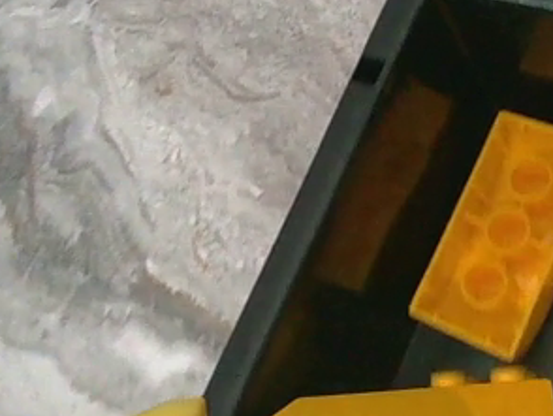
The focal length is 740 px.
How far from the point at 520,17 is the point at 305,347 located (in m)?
0.092

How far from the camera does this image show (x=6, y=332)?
309 mm

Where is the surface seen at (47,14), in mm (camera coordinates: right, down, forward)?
(-107, -92, 361)

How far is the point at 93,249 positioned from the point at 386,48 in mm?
172

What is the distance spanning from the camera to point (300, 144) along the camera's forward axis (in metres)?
0.269

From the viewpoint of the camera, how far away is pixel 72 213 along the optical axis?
12.29 inches

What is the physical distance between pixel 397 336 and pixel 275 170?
0.084 m

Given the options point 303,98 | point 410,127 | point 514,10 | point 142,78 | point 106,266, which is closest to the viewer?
point 514,10

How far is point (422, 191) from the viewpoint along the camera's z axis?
0.654ft

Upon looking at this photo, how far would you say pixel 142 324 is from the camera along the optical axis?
278mm

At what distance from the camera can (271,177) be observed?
0.270 metres

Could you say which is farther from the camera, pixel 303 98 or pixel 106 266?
pixel 106 266

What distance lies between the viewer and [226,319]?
0.261 meters

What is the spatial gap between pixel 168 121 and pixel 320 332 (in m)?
0.150

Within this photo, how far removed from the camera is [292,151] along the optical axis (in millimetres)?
270

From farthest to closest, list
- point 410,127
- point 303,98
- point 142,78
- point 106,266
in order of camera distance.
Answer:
point 142,78 → point 106,266 → point 303,98 → point 410,127

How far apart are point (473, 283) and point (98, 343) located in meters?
0.150

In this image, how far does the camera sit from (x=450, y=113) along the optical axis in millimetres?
197

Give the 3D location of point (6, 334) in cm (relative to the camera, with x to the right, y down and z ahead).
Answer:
(-10.5, 4.9, 30.9)

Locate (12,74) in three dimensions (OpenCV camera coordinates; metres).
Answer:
(-0.122, -0.063, 0.359)

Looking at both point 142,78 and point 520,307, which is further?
point 142,78

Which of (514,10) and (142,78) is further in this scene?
(142,78)

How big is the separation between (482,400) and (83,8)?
1.000 feet
